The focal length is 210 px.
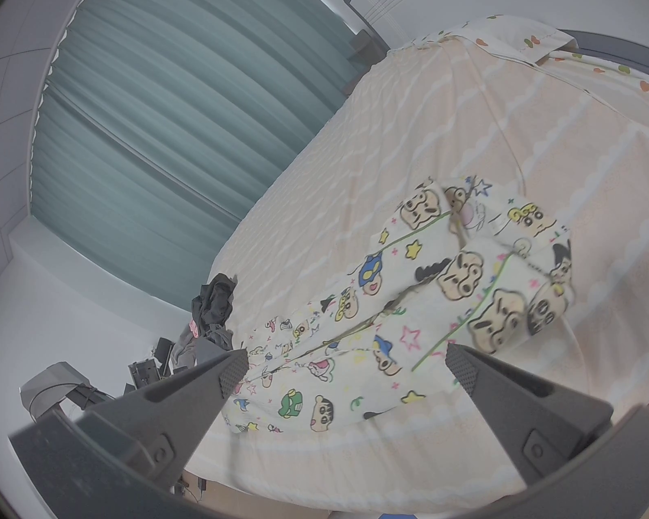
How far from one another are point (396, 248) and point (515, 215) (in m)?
0.14

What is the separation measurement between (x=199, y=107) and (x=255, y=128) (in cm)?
44.8

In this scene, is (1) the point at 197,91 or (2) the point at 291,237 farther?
(1) the point at 197,91

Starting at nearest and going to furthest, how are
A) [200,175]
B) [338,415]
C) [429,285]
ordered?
[429,285], [338,415], [200,175]

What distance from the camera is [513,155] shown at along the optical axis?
0.583ft

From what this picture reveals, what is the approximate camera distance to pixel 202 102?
3.729ft

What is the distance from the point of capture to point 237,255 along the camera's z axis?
1.08 m

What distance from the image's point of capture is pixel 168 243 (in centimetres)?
179.5

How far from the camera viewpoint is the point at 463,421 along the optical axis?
5.29 inches

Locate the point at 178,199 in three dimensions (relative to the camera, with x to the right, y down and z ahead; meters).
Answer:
(-1.249, -0.489, 1.553)

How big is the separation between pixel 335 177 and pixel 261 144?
117.0 cm

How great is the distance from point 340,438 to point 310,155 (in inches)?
41.11

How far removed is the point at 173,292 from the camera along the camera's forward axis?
86.98 inches

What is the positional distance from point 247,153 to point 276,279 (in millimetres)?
1322

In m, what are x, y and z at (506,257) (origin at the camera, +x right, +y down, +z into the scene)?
(0.157, 0.000, 0.144)

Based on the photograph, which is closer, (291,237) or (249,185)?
(291,237)

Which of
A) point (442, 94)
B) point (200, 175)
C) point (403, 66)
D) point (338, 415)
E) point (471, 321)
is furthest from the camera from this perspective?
point (200, 175)

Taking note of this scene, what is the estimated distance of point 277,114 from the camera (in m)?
1.30

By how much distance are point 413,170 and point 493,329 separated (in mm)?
269

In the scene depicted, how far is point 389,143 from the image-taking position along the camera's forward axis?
0.38 m

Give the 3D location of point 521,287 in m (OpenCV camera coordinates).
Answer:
(0.152, 0.024, 0.123)

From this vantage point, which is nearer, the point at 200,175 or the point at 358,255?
the point at 358,255

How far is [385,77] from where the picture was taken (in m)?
0.45
